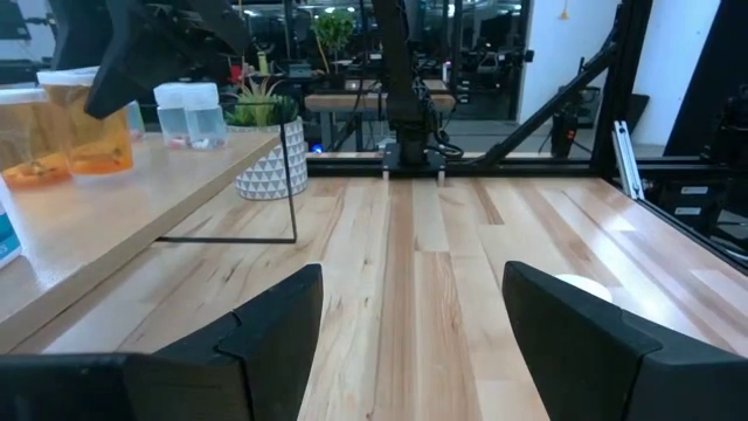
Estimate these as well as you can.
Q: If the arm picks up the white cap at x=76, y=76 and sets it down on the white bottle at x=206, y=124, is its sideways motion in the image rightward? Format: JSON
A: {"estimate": "yes"}
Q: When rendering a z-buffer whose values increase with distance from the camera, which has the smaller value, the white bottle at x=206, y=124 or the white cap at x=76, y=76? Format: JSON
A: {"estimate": "the white cap"}
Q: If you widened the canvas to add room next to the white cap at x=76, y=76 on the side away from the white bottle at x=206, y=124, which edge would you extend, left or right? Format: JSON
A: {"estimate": "left"}
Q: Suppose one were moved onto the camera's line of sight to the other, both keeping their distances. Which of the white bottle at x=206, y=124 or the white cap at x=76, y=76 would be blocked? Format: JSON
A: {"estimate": "the white bottle"}
